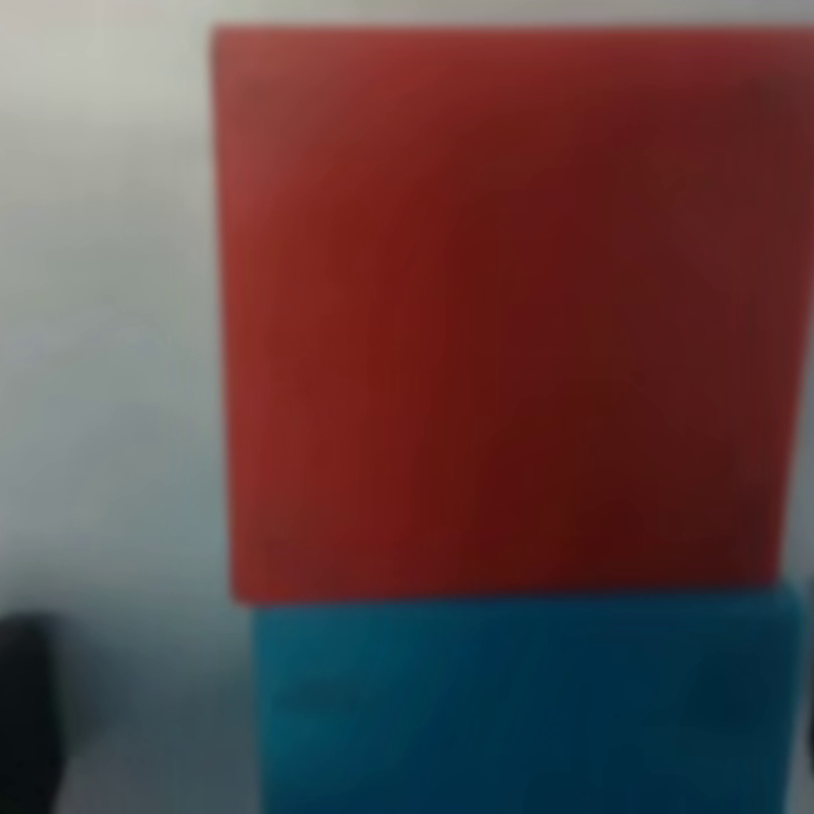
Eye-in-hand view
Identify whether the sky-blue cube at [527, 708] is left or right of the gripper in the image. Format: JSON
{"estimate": "right"}
